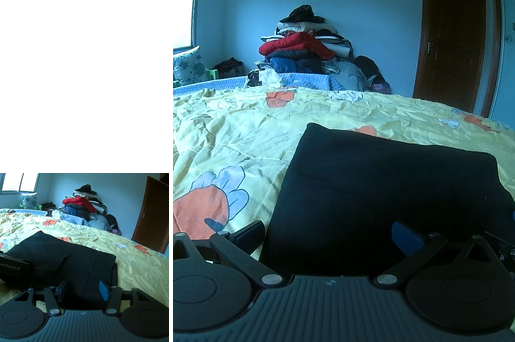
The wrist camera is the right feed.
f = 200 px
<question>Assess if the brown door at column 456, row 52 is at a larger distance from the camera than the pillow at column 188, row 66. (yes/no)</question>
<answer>yes</answer>
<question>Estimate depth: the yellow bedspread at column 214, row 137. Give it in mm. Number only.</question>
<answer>275</answer>
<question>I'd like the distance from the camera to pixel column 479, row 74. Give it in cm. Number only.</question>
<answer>181.8</answer>
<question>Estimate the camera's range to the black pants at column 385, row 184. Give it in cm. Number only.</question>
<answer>17.4</answer>
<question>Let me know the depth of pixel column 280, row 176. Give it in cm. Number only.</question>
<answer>19.7</answer>
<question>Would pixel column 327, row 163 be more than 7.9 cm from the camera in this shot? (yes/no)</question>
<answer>yes</answer>
